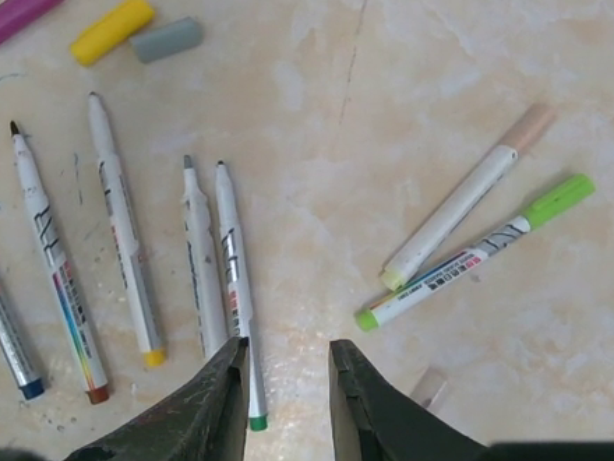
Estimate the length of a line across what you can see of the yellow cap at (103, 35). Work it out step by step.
Actual size ≈ 4.1 cm
Edges: (75, 56), (147, 3)
Apparent size = √((147 − 75)² + (56 − 3)²) = 89 px
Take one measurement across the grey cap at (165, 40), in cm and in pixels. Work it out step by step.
Actual size ≈ 3.2 cm
Edges: (135, 51), (201, 28)
Apparent size = √((201 − 135)² + (51 − 28)²) = 70 px
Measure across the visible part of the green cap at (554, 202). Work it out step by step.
Actual size ≈ 3.9 cm
Edges: (527, 220), (589, 180)
Apparent size = √((589 − 527)² + (220 − 180)²) = 74 px
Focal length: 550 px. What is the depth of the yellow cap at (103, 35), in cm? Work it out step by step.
Depth = focal length × actual size / apparent size = 550 × 4.1 / 89 = 25.3 cm
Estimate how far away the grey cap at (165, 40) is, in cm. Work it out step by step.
Depth = focal length × actual size / apparent size = 550 × 3.2 / 70 = 25.1 cm
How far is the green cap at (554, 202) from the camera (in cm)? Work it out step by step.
Depth = focal length × actual size / apparent size = 550 × 3.9 / 74 = 29.0 cm
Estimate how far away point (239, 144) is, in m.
0.27
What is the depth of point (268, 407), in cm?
27.3
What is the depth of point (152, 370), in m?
0.27
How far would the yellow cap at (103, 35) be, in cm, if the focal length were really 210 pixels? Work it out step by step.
Depth = focal length × actual size / apparent size = 210 × 4.1 / 89 = 9.7 cm
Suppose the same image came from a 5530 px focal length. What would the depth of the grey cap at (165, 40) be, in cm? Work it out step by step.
Depth = focal length × actual size / apparent size = 5530 × 3.2 / 70 = 252.8 cm
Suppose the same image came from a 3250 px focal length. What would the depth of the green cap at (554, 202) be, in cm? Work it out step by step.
Depth = focal length × actual size / apparent size = 3250 × 3.9 / 74 = 171.3 cm
